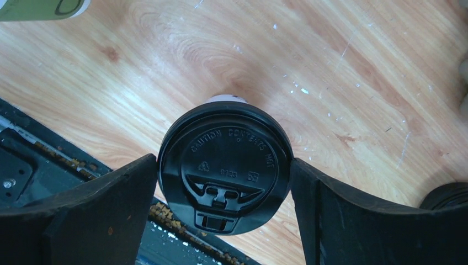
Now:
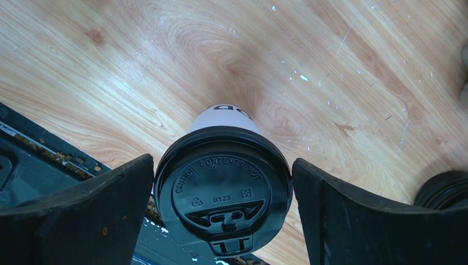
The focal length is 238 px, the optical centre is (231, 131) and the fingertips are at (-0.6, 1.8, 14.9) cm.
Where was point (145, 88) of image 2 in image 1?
[155, 100]
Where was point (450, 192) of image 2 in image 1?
[453, 203]
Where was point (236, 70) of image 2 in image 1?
[240, 84]
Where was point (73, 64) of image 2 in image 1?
[90, 78]
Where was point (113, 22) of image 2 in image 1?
[127, 41]
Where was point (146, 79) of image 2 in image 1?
[156, 92]
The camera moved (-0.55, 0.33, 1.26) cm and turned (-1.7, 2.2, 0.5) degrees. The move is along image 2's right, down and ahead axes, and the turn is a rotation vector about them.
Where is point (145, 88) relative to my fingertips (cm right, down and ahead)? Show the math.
Match in image 1: (155, 100)
Lens distortion: small
Without the rotation = (155, 100) rotated by (1.7, -2.2, -0.5) degrees = (144, 93)
Shift in y = 93 − 88 = 5 px, too small to triangulate
Depth ≈ 23.3 cm
Right of the camera = (x − centre x) × depth / focal length = (145 − 231) × 23.3 / 238 = -8.4 cm
Down from the camera = (y − centre y) × depth / focal length = (88 − 131) × 23.3 / 238 = -4.2 cm
From the fingertips = (right, down, depth) − fingertips = (-8.4, -4.2, 23.3) − (-0.6, 1.8, 14.9) = (-7.8, -6.0, 8.4) cm
Between the fingers? no
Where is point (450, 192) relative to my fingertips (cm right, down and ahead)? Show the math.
Match in image 1: (453, 203)
Lens distortion: small
Without the rotation = (453, 203) rotated by (1.7, -2.2, -0.5) degrees = (435, 191)
Shift in x = 435 − 450 = -15 px
Pixels from centre = 435 − 231 = 204 px
Depth = (focal length × move right − pixels from centre × move ahead) / shift = (238 × (-0.55) − 204 × 1.26) / (-15) = (-130.9 − 257.04) / (-15) = -387.94 / (-15) = 25.9 cm
Right of the camera ≈ 24.1 cm
Down from the camera ≈ 6.8 cm
From the fingertips = (right, down, depth) − fingertips = (24.1, 6.8, 25.9) − (-0.6, 1.8, 14.9) = (24.7, 5.0, 11.0) cm
Between the fingers? no
